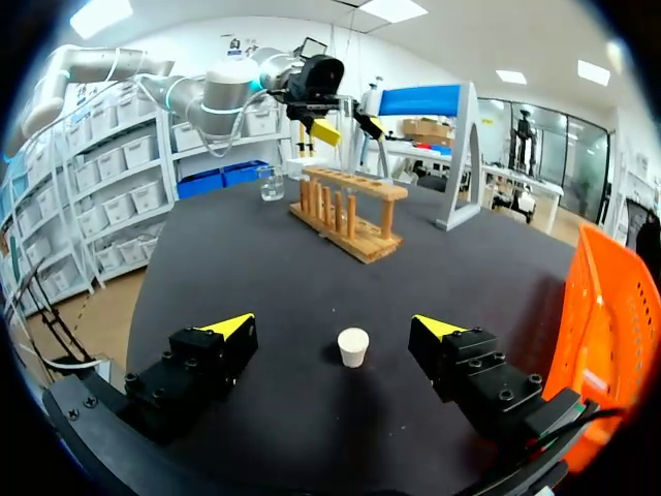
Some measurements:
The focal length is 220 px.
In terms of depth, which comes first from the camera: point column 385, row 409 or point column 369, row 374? point column 385, row 409
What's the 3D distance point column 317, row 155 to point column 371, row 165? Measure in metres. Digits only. 0.88
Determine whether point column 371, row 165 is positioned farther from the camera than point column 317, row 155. yes
